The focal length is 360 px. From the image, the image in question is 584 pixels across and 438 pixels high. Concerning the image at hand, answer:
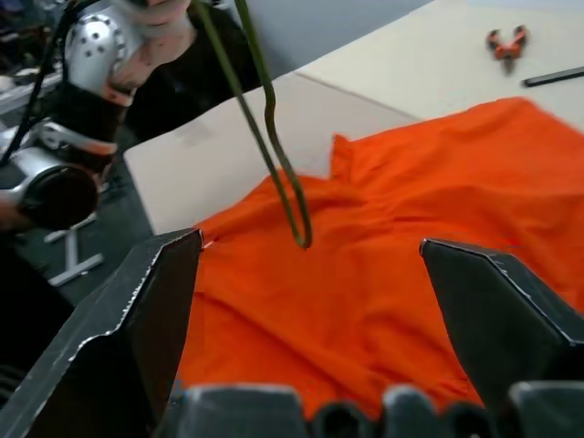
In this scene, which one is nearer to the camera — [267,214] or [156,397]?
[156,397]

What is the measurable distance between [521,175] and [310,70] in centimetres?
48.3

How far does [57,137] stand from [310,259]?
242 millimetres

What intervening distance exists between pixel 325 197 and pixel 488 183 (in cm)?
15.9

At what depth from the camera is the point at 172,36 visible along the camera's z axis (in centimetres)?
29.5

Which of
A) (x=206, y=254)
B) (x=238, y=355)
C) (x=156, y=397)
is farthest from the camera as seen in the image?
(x=206, y=254)

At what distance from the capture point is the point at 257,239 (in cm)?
38.4

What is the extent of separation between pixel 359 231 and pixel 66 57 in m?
0.292

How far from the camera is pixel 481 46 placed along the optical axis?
1.953 feet

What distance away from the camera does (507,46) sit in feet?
1.781

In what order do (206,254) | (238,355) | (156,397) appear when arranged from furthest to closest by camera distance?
1. (206,254)
2. (238,355)
3. (156,397)

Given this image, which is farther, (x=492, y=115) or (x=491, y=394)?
(x=492, y=115)

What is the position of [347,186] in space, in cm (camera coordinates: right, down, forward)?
(6.4, -3.3, 39.8)

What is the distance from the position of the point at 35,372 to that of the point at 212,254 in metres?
0.335

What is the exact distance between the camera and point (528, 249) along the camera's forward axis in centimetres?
27.8

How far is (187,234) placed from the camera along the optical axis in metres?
0.092

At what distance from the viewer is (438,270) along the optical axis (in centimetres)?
9.5

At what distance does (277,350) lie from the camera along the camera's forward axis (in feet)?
0.915

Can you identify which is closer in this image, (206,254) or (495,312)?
(495,312)

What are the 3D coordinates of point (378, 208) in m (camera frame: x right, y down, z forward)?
(0.090, -0.008, 0.365)

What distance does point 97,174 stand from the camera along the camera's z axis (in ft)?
1.052

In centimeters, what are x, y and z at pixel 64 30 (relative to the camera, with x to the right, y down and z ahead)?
(-18.1, -15.0, 28.9)
